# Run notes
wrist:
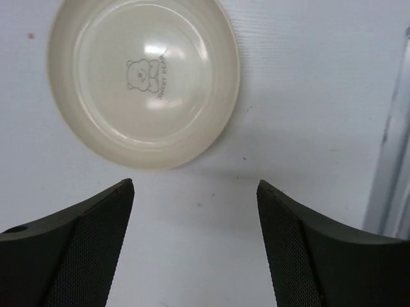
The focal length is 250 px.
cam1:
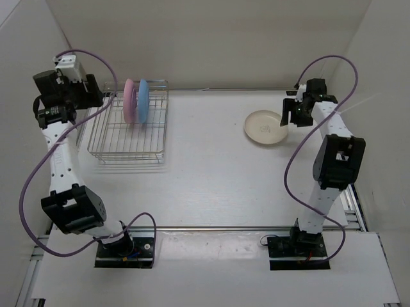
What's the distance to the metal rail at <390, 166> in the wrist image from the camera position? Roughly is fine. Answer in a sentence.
The depth is 27 cm.
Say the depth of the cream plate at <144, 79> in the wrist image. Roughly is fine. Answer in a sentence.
That's 28 cm.
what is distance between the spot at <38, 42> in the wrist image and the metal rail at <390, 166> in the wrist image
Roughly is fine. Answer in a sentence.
I get 42 cm.
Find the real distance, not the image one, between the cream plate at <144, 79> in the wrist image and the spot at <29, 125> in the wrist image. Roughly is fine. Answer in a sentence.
They're about 16 cm apart.
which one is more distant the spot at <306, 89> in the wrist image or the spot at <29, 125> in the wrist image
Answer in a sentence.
It would be the spot at <29, 125> in the wrist image.
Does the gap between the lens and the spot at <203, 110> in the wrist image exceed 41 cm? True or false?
False
